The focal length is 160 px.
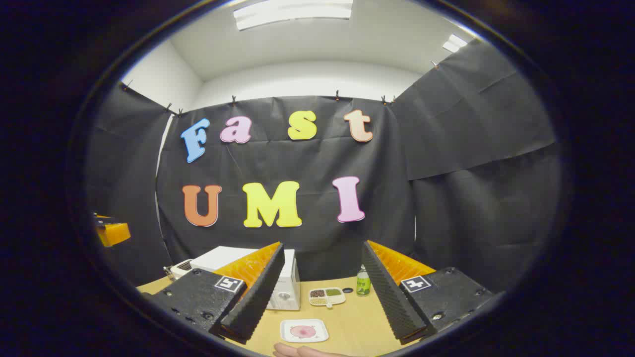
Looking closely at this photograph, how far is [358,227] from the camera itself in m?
0.872

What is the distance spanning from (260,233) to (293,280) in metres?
0.438

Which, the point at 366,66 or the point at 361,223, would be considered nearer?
the point at 361,223

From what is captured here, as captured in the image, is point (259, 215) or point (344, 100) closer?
point (259, 215)

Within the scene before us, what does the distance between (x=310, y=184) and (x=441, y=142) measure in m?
0.793

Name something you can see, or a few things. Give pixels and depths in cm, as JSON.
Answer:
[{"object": "oven", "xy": [289, 290], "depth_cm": 42.1}, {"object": "green bottle", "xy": [364, 283], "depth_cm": 51.4}]

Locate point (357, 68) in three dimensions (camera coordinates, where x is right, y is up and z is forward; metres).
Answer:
(0.472, 1.543, 1.400)

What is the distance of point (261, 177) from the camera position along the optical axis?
88.9 centimetres

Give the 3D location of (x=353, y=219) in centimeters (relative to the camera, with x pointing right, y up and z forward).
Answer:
(20.2, -24.7, 87.4)

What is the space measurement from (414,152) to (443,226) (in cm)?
52.5

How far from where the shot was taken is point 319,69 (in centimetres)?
133.6

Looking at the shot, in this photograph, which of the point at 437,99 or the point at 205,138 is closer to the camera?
the point at 437,99

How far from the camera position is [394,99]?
0.961 meters

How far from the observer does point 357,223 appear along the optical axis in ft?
2.870

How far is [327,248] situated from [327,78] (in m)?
1.697

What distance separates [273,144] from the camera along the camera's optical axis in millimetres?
928

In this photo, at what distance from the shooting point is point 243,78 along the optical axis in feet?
3.841

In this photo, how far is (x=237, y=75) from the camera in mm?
1158
